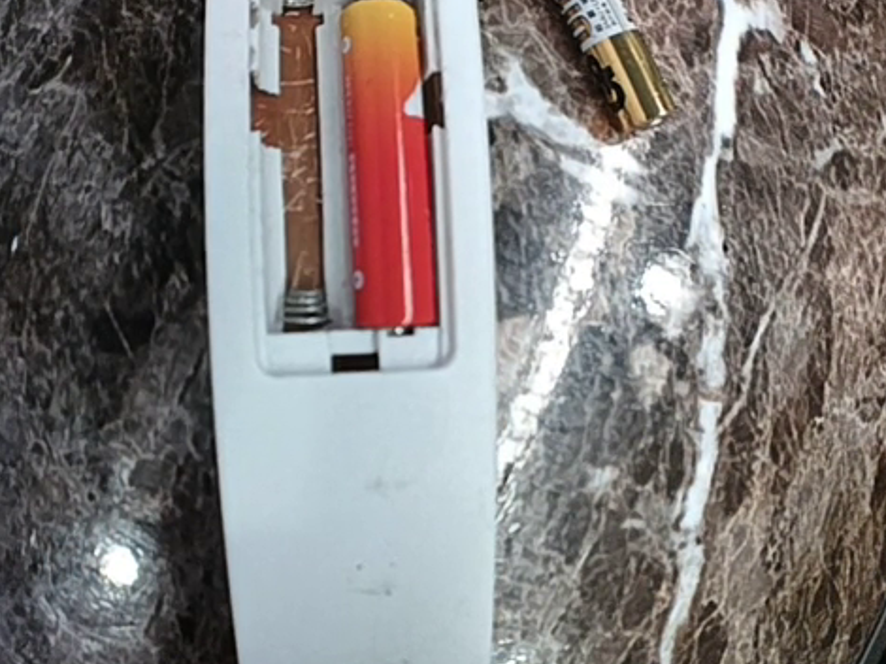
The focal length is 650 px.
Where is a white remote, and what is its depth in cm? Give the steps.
Position in the image: (357, 527)
Opposite edges: (212, 363), (494, 363)
Apparent size = 494 - 212 = 282 px
True size: about 3.4 cm
Depth = focal length * true size / apparent size = 650 * 3.4 / 282 = 7.8 cm
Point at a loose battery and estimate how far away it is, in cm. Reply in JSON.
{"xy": [590, 17], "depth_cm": 8.9}
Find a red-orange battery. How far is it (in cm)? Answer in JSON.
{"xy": [391, 168], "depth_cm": 7.5}
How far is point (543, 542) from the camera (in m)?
0.10
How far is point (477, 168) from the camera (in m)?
0.08
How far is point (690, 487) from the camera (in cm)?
10.5
